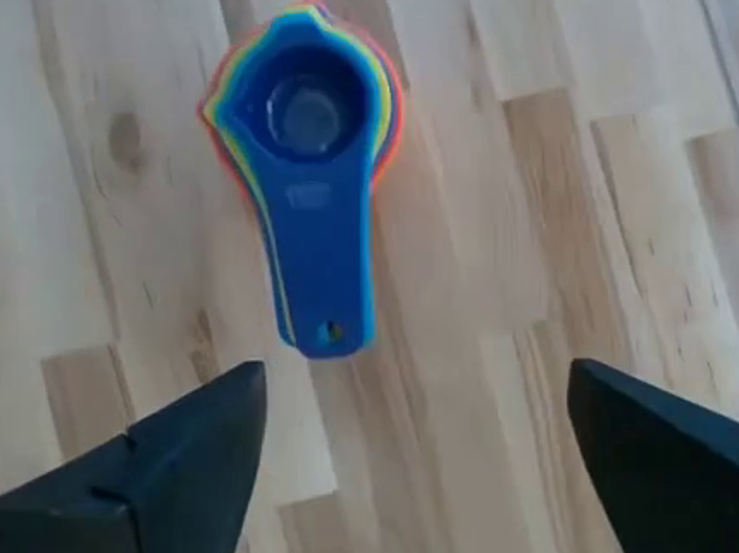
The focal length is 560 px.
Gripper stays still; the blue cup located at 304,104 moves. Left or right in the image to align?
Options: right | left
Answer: right
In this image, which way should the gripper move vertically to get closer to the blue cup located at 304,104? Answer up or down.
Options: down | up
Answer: up
